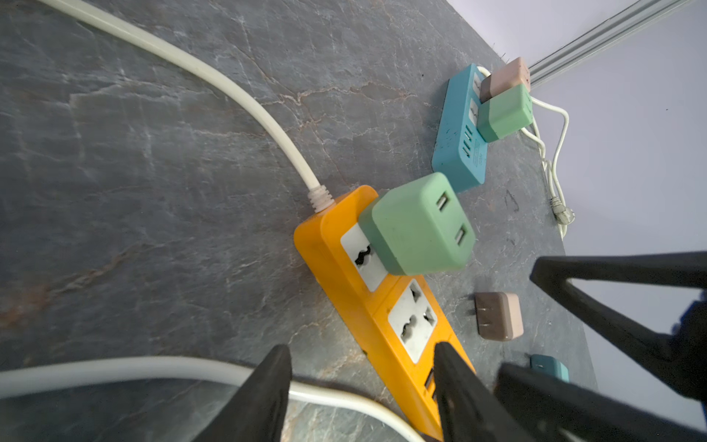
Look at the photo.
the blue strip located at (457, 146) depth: 23.9 centimetres
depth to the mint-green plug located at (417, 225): 11.3 centimetres
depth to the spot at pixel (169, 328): 10.4 centimetres
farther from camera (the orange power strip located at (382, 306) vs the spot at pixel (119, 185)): The orange power strip located at (382, 306)
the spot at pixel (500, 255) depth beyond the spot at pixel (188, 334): 20.7 centimetres
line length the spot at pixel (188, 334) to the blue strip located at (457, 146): 24.1 centimetres
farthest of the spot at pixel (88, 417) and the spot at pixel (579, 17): The spot at pixel (579, 17)
